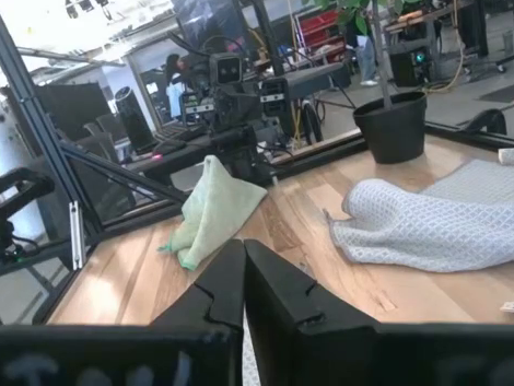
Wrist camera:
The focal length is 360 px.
Operator: How far must the end effector move forward until its tips are level with the thin grey waffle-weave microfiber towel at pixel (477, 223)? (in m) Leave out the unit.
Robot: 0.211
Operator: From the wrist camera, does the thin grey waffle-weave microfiber towel at pixel (477, 223) show up left or right of the gripper?
Robot: right
